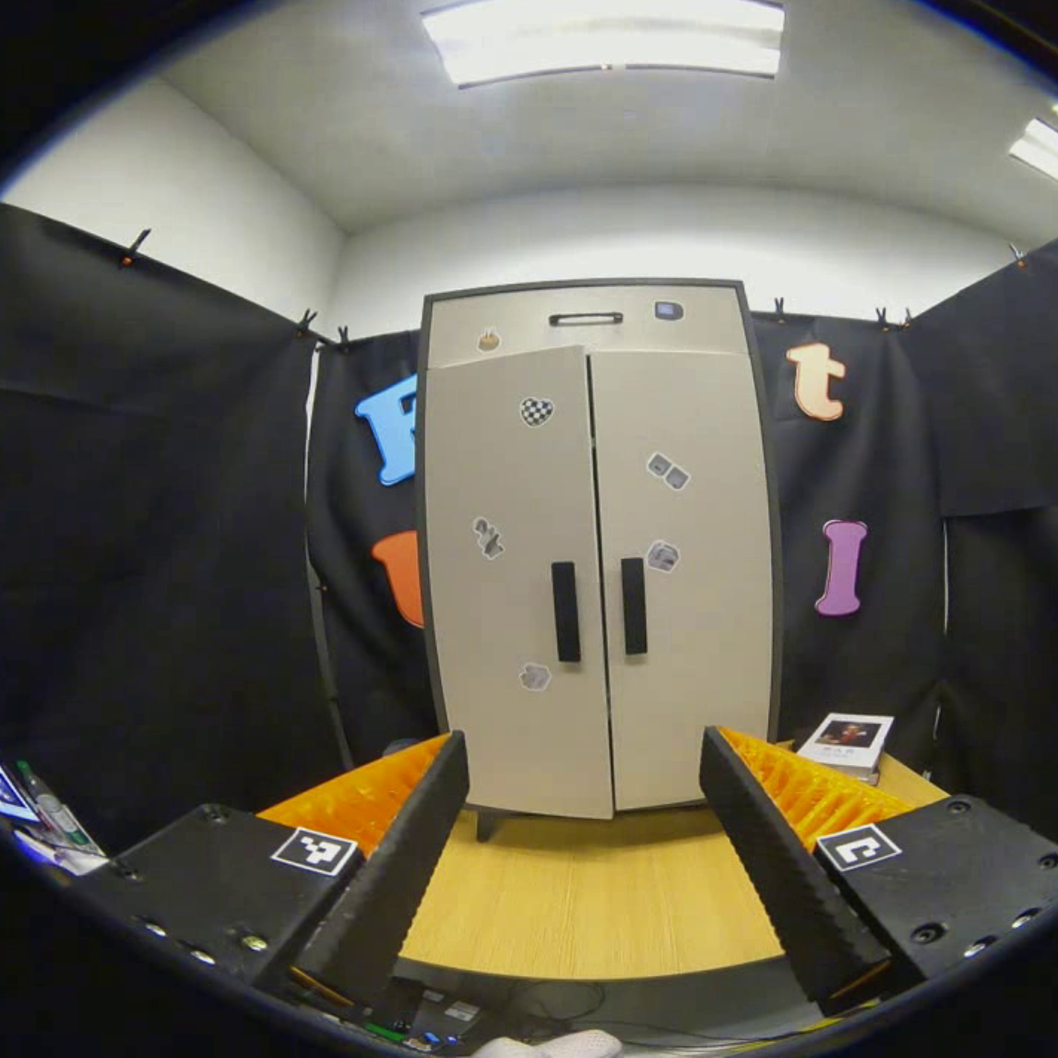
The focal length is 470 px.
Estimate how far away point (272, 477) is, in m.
1.013
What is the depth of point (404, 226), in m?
1.682
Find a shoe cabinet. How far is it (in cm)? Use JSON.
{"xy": [598, 553], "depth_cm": 57.8}
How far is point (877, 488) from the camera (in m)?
1.179
